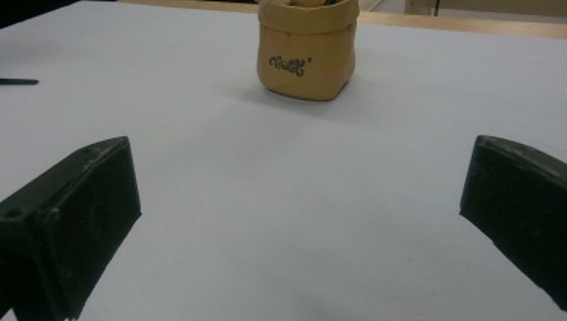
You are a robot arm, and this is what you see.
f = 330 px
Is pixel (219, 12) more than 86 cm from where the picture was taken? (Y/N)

N

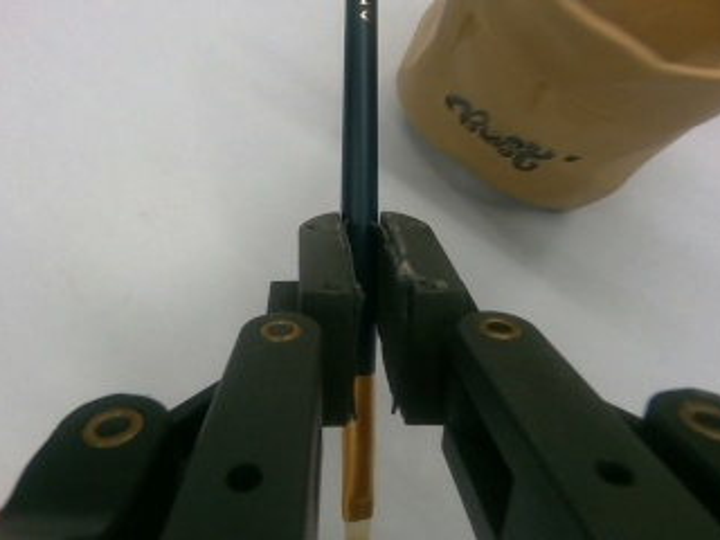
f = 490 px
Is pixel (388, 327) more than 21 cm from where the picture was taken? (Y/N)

N

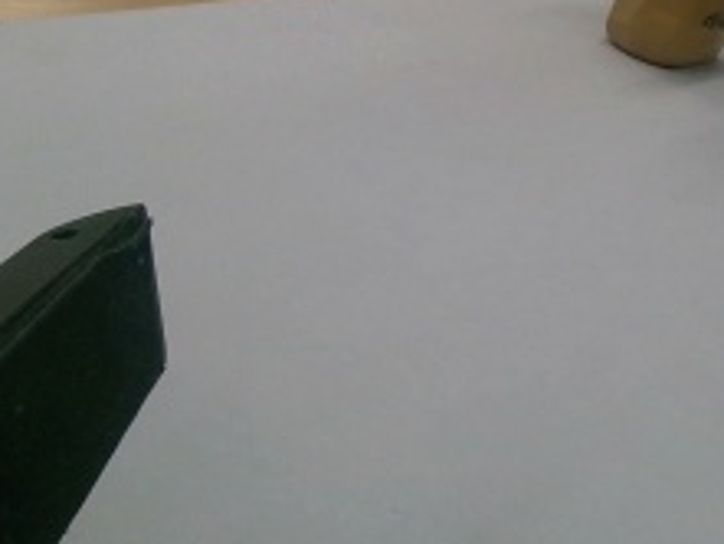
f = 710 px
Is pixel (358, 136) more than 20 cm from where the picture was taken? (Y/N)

Y

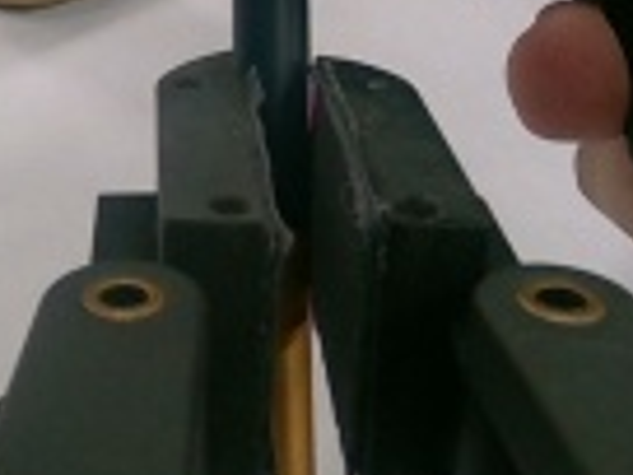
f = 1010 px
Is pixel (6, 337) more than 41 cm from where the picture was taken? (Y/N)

N

